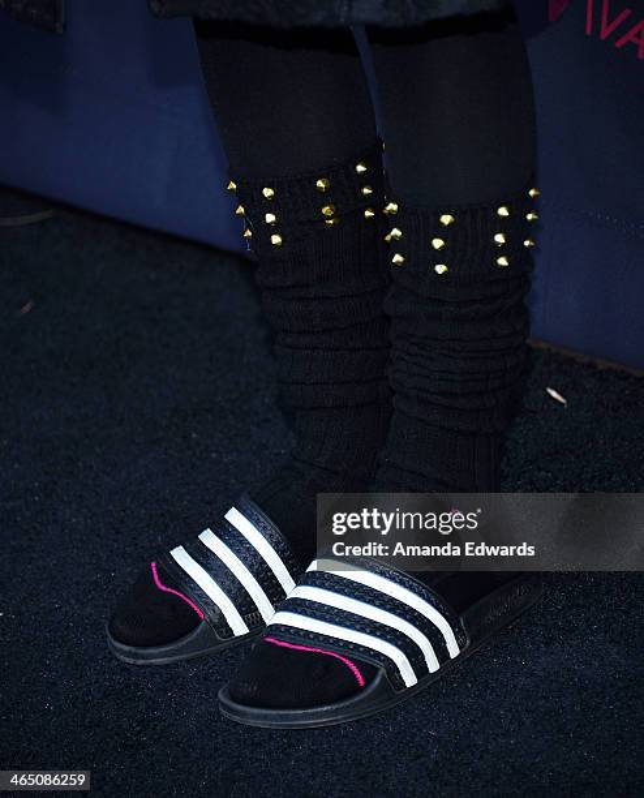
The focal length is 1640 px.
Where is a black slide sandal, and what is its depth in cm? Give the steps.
Pixel: (381, 633)
Edge pixels: (219, 693), (540, 586)
Size in pixels = √((540 − 219)² + (693 − 586)²) = 338 px
Physical size ≈ 23.0 cm
Distance = focal length × physical size ÷ size in pixels = 1640 × 23.0 ÷ 338 = 111.6 cm
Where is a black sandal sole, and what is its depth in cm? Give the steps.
Pixel: (381, 686)
Edge pixels: (232, 720), (540, 597)
Size in pixels = √((540 − 232)² + (720 − 597)²) = 332 px
Physical size ≈ 22.5 cm
Distance = focal length × physical size ÷ size in pixels = 1640 × 22.5 ÷ 332 = 111.1 cm
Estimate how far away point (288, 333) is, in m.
1.173
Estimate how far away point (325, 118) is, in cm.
110.4
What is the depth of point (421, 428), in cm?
113.6
